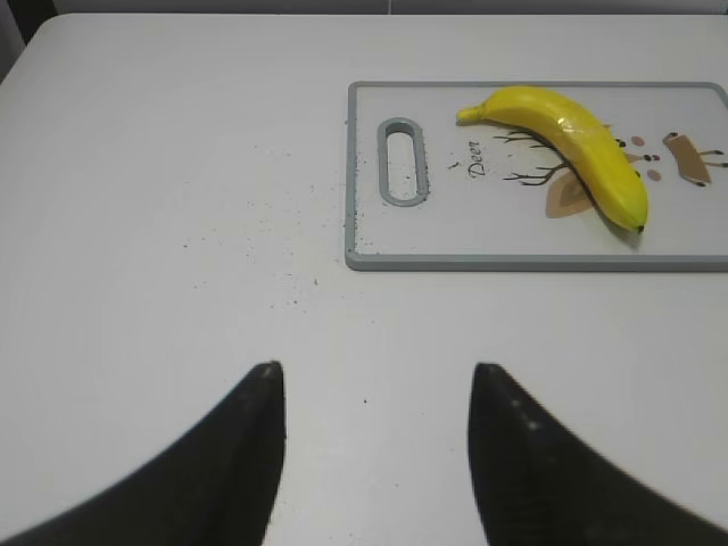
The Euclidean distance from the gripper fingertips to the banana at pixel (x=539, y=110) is 41.3 centimeters.
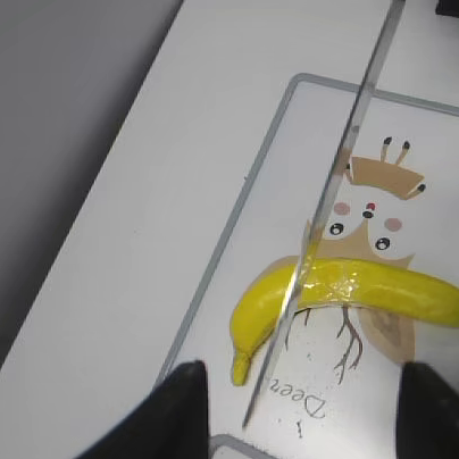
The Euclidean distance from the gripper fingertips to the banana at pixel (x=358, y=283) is 26.5 centimeters.
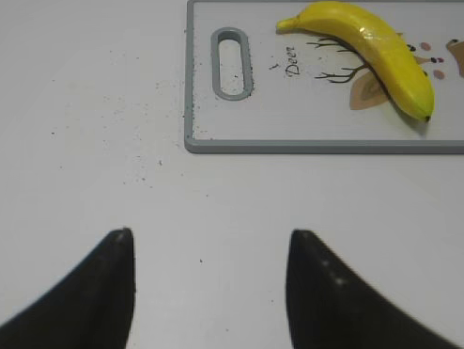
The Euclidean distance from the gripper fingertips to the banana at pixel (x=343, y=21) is 41.5 centimeters.
